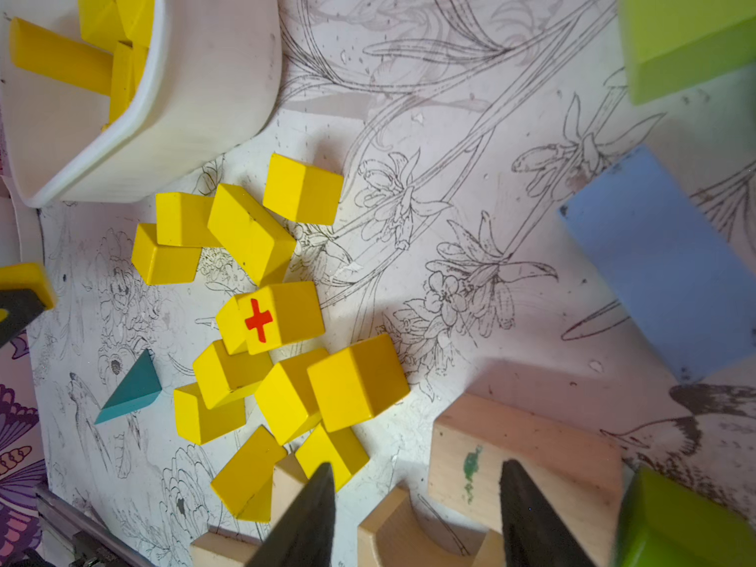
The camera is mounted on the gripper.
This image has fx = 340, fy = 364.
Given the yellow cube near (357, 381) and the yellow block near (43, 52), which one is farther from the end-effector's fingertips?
The yellow block
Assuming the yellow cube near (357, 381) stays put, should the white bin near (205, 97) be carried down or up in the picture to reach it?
Down
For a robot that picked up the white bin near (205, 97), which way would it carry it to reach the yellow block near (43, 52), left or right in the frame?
Left
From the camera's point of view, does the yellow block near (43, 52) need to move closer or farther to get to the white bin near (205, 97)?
Closer
